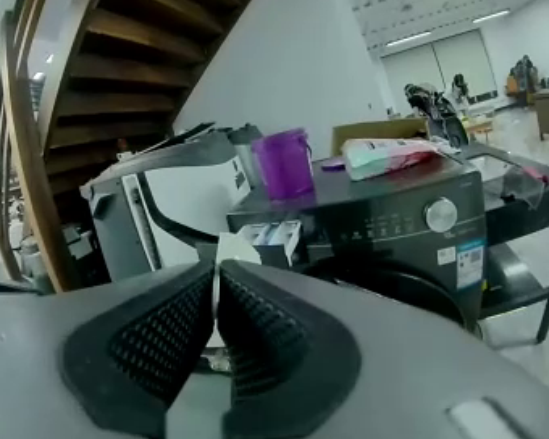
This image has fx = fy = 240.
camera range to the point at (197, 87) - 6.0 feet
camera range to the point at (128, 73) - 3.8 feet
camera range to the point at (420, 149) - 1.9 feet
